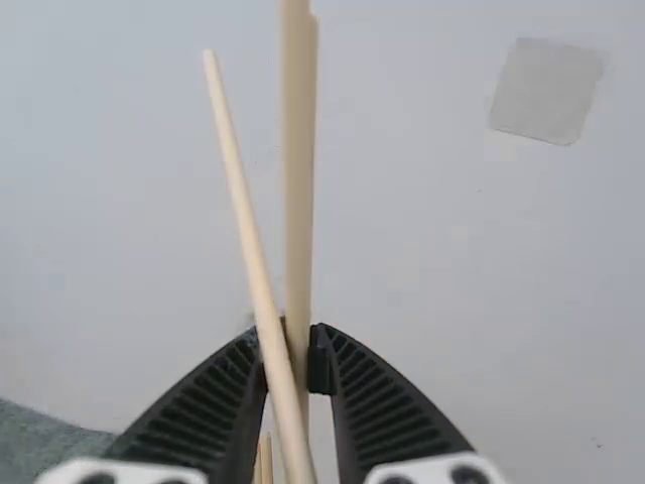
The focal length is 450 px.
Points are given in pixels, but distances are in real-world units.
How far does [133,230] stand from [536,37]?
0.335m

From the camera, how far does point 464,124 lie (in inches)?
12.01

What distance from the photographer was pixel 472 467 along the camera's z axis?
0.074 m

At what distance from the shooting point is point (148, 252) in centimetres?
38.5

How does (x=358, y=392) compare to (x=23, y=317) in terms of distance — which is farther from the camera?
(x=23, y=317)

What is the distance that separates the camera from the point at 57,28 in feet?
1.196

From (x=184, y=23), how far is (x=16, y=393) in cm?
40.7

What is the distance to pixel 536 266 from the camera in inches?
12.28

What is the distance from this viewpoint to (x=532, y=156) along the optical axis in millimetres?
307

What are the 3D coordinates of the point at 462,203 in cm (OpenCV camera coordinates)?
(9.0, -2.7, 31.3)

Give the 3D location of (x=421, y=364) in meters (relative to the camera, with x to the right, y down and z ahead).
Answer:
(0.069, 0.093, 0.349)

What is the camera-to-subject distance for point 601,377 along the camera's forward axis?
0.324 m

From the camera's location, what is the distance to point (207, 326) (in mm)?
391

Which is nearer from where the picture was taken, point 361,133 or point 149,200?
point 361,133

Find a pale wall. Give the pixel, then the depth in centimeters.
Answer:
[484, 253], 31.7 centimeters

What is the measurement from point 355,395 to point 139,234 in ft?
1.094

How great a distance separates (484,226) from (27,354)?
17.63 inches

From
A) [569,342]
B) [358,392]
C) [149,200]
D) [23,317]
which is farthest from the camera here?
[23,317]
